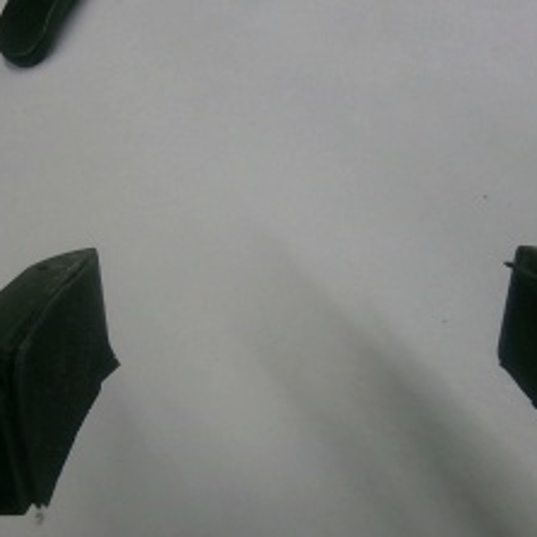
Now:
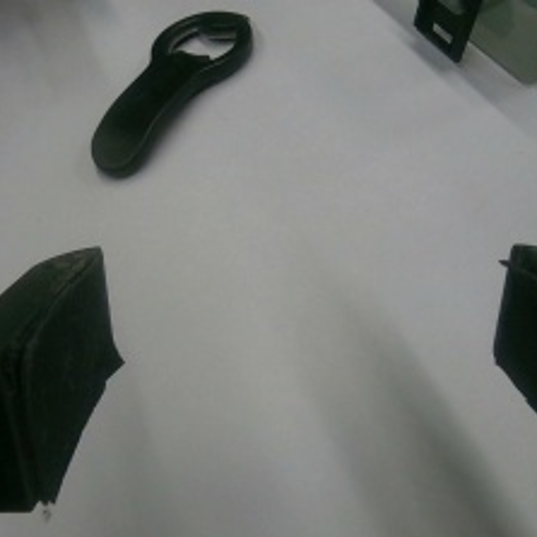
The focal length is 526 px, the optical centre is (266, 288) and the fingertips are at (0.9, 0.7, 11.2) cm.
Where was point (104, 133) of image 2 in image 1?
[8, 20]
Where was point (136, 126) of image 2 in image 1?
[39, 8]
